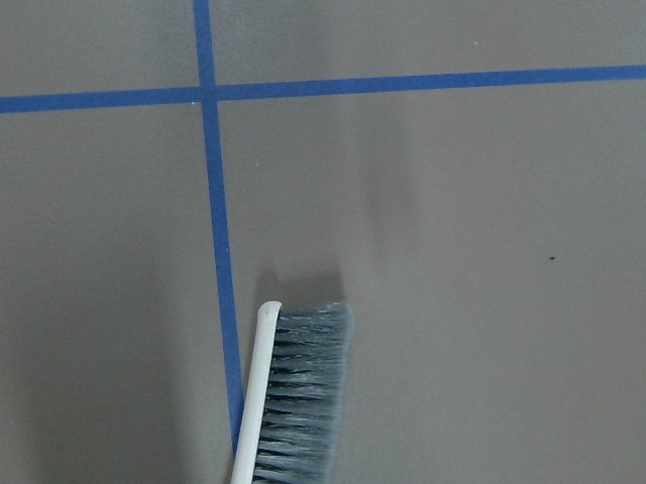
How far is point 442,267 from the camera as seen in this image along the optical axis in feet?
1.060

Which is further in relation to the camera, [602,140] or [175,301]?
[602,140]

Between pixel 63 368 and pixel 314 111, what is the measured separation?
230 millimetres

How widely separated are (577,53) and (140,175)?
0.318 m

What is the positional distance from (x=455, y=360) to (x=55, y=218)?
0.915 feet

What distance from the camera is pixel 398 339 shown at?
1.046ft

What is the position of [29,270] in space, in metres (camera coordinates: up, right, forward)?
(-0.019, -0.183, 0.290)

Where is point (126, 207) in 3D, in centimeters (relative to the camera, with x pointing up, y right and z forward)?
(2.1, -12.6, 29.7)

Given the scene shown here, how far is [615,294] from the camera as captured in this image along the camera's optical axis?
33.9cm

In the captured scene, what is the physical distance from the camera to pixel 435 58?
1.063 ft

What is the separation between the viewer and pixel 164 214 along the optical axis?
0.300 m

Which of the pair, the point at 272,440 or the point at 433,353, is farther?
the point at 433,353

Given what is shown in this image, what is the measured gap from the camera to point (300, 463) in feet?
0.964

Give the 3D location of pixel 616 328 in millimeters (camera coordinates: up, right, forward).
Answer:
(-64, 212, 338)

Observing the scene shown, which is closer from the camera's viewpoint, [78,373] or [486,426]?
[78,373]

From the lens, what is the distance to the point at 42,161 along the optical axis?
291mm

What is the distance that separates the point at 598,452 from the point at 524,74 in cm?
27.7

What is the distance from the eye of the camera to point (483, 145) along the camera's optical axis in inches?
12.90

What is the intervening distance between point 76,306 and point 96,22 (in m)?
0.180

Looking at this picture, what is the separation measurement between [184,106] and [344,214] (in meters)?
0.126

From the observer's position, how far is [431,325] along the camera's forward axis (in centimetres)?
32.2
